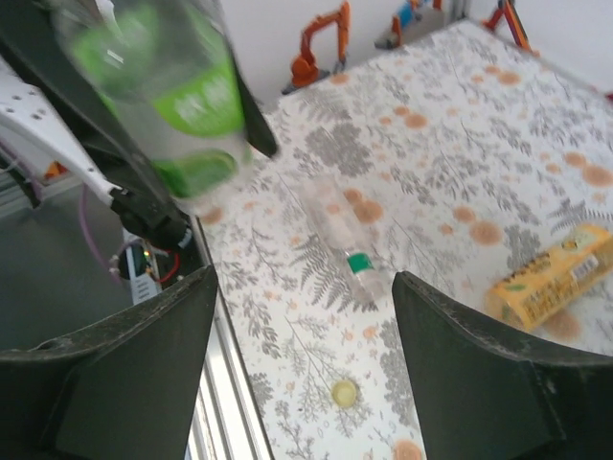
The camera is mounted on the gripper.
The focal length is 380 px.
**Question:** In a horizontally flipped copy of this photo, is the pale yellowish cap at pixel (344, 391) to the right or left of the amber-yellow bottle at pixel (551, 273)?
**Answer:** Right.

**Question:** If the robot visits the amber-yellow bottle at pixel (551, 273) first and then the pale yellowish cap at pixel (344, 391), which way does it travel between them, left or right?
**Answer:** Left.

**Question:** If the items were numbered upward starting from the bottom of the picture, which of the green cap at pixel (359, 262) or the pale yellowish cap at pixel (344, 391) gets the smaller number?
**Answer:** The pale yellowish cap.

